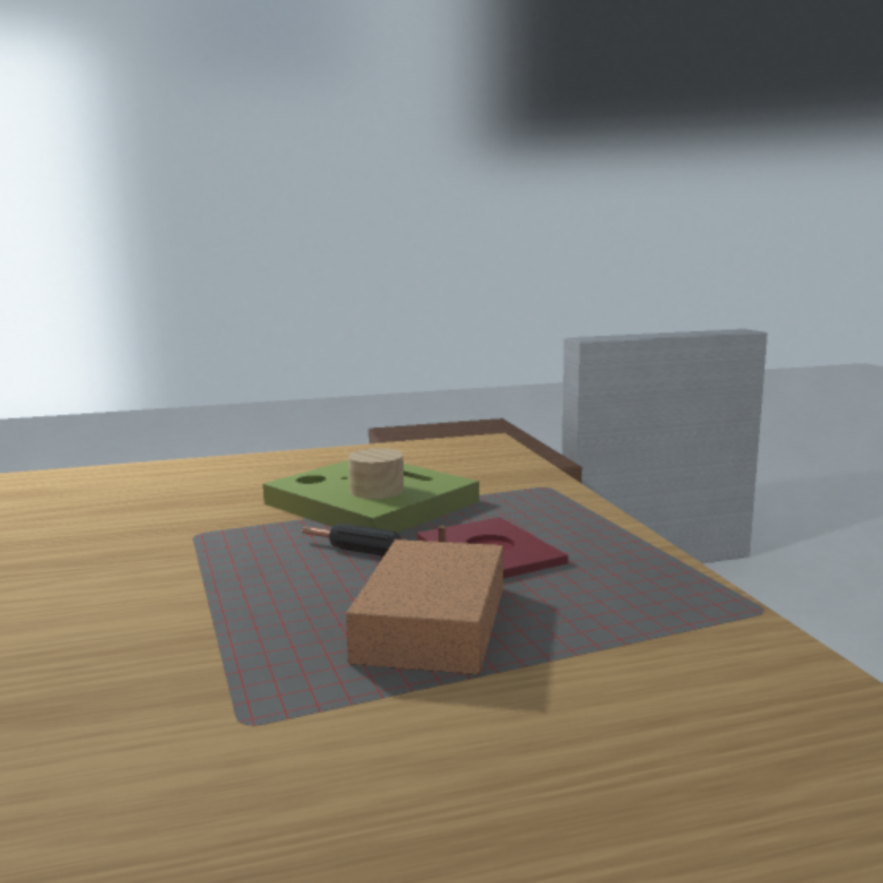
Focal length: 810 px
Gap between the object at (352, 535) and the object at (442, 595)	4.6 cm
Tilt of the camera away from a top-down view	76°
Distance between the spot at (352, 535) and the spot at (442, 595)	18.7 cm
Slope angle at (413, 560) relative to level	0°
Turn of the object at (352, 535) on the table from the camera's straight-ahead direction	65°
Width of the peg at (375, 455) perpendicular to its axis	5.4 cm
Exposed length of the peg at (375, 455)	3.7 cm
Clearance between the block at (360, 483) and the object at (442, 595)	9.5 cm
